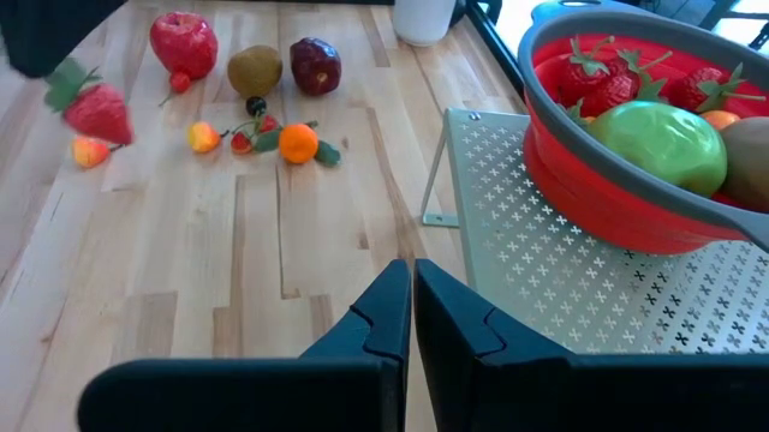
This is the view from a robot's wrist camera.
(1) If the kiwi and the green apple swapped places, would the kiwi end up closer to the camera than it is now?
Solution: yes
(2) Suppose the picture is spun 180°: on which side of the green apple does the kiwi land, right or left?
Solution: right
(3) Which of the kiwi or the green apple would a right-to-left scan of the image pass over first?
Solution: the green apple
